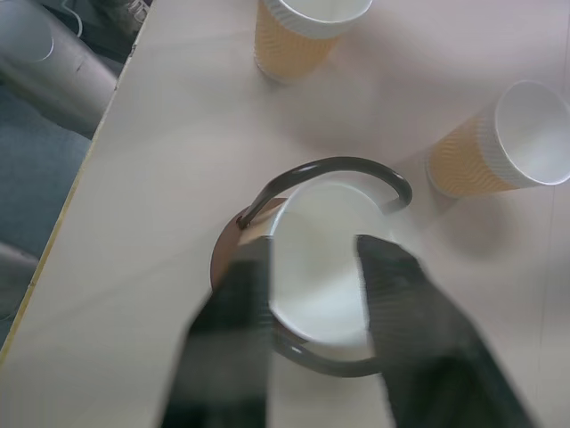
I need to know if point (220, 185) is closer than 40 cm to the camera.

yep

What depth does the camera see point (525, 136) at?

approx. 26.6 cm

Can you tell how far point (307, 141) is from the camera?

approx. 27.9 cm

the depth at point (172, 135)?

approx. 25.3 cm

So how far away from us is point (287, 61) in this picture?

approx. 25.1 cm

What distance separates point (266, 102) from the camera?

approx. 27.6 cm

